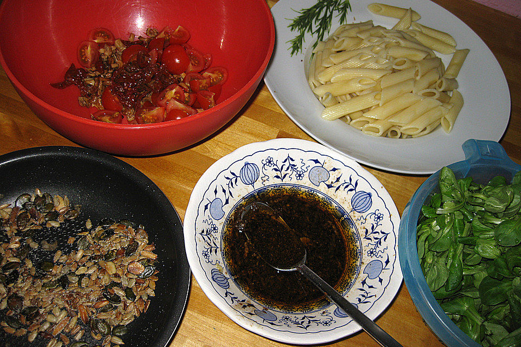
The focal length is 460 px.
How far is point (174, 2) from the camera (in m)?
0.52
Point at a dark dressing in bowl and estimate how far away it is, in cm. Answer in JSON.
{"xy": [308, 232], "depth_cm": 42.6}
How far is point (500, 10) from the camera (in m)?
0.69
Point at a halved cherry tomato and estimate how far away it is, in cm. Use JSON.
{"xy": [179, 107], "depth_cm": 43.4}
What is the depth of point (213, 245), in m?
0.39
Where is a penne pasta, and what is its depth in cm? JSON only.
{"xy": [388, 76], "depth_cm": 51.4}
